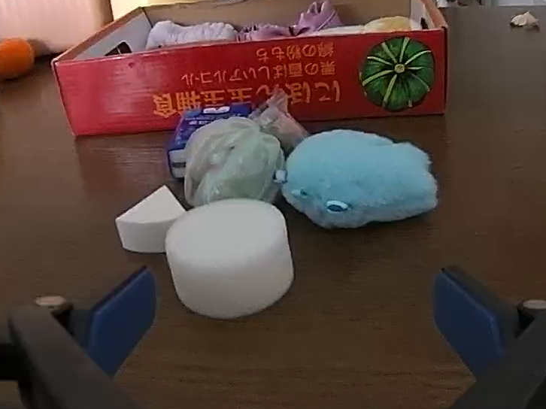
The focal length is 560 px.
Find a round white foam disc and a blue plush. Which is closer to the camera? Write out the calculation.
Round white foam disc: at (225, 249), depth ~ 25.0 cm
Blue plush: at (347, 178), depth ~ 30.2 cm
Depths: 25.0 < 30.2
Closer to the camera: round white foam disc
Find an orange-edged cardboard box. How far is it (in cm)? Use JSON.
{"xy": [116, 86], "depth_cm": 44.9}
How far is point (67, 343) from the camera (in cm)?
8.1
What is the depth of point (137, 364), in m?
0.23
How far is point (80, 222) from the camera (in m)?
0.34
